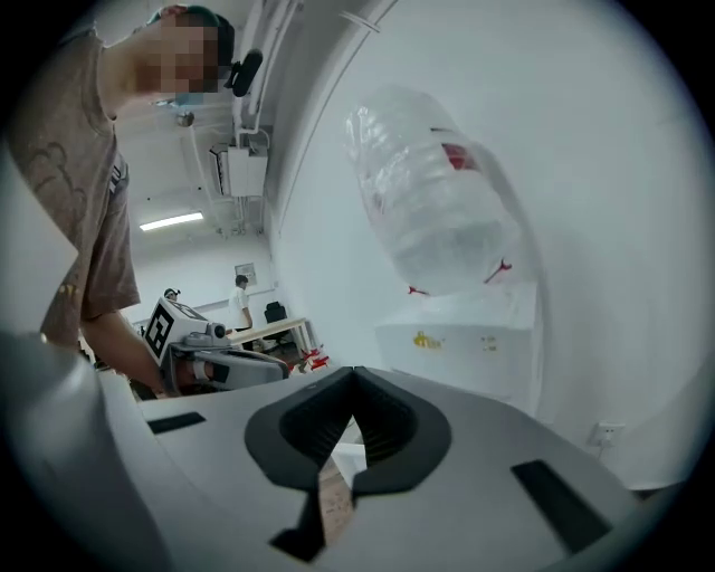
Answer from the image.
### Depth to pixel column 389, row 274, please.
a) 2.4 ft b) 1.1 ft
a

### Need depth of pixel column 288, row 349 from the camera.
a) 10.7 ft b) 5.0 ft c) 7.3 ft
a

### Could you estimate how much farther pixel column 292, row 303 is from the camera than pixel column 326, row 251?
a) 5.0 ft b) 8.9 ft
a

### Please determine how far apart pixel column 348, row 318 and pixel column 253, row 275 are.
a) 11.9 ft b) 20.4 ft c) 6.9 ft
a

### Of the two, pixel column 253, row 275 and pixel column 348, row 318, which is closest to the camera?
a) pixel column 253, row 275 b) pixel column 348, row 318
b

### What depth does the camera see pixel column 316, row 160 at?
a) 1.8 ft b) 0.5 ft c) 3.5 ft d) 0.9 ft
c

